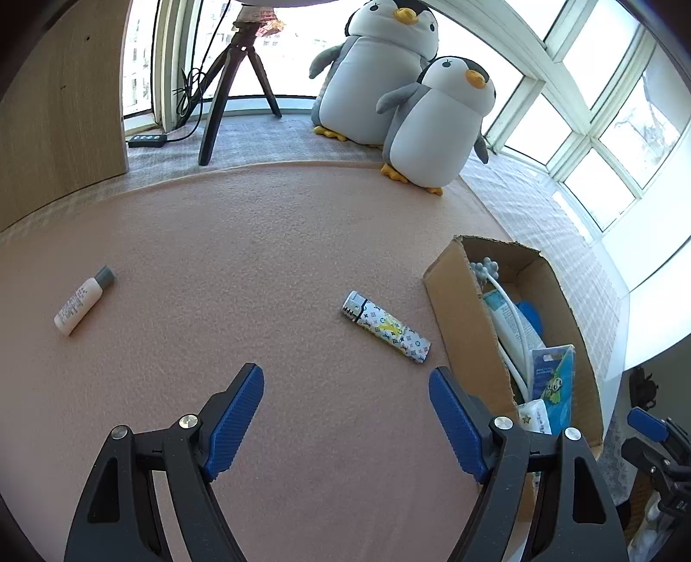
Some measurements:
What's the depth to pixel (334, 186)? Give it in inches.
I'd estimate 11.9 in.

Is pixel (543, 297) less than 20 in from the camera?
yep

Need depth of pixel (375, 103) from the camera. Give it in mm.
Close to 312 mm.

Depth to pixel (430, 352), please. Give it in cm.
Pixel (430, 352) sits about 22.3 cm away.

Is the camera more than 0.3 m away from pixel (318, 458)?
nope

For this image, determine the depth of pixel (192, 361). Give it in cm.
Close to 16.1 cm.

